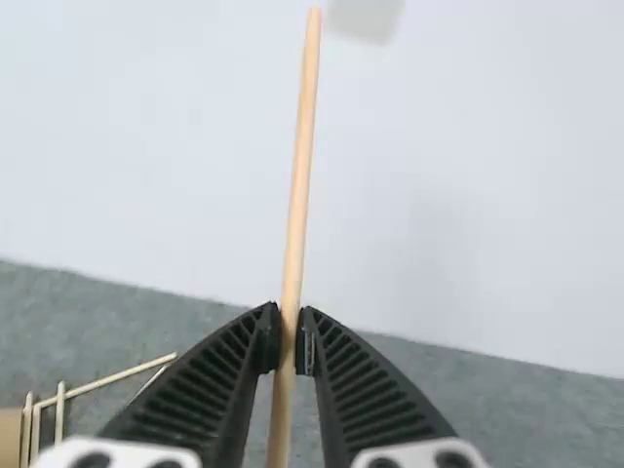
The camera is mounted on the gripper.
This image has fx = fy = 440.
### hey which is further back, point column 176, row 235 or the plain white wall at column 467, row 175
Point column 176, row 235.

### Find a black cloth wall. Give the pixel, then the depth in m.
Black cloth wall not visible.

